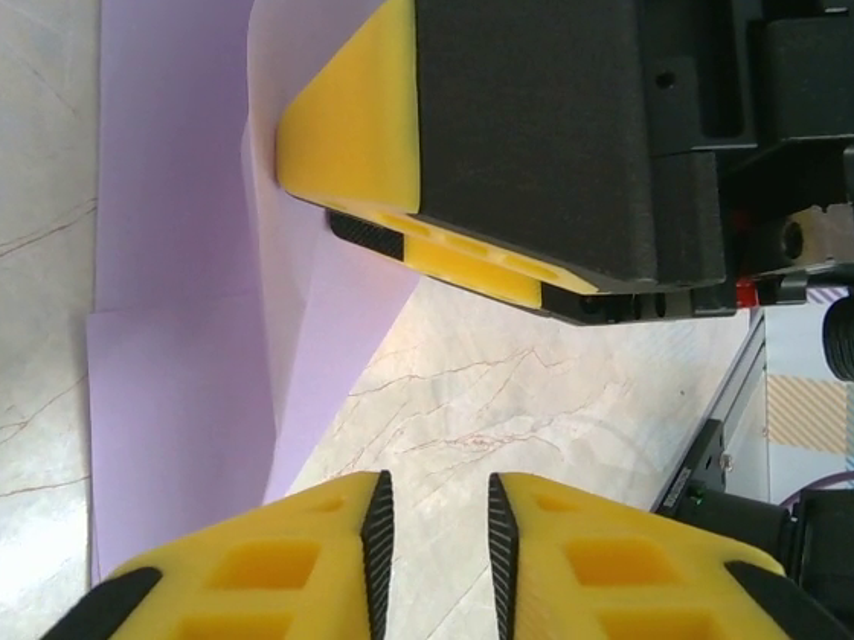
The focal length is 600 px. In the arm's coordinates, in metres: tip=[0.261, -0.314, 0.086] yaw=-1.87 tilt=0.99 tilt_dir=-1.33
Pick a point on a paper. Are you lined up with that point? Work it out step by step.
Paper: pixel (235, 328)
Where the gripper would land if lowered vertically: (194, 431)
Gap right in the image ≈ 0.011 m
Gap up in the image ≈ 0.023 m
Image right, in the arm's axes = (cos(yaw), sin(yaw)) = (cos(-1.87), sin(-1.87)) = (-0.295, -0.956)
Image up, in the arm's axes = (-sin(yaw), cos(yaw)) = (0.956, -0.295)
Move = gap right × image right + gap up × image up = 0.011 × (-0.295, -0.956) + 0.023 × (0.956, -0.295) = (0.019, -0.017) m
Goal = tip + move = (0.261, -0.314) + (0.019, -0.017) = (0.280, -0.331) m
Distance to move = √(0.019² + (-0.017)²) = 0.025 m
Lined up (within 0.02 m)? 0.025 ≥ 0.02, so no
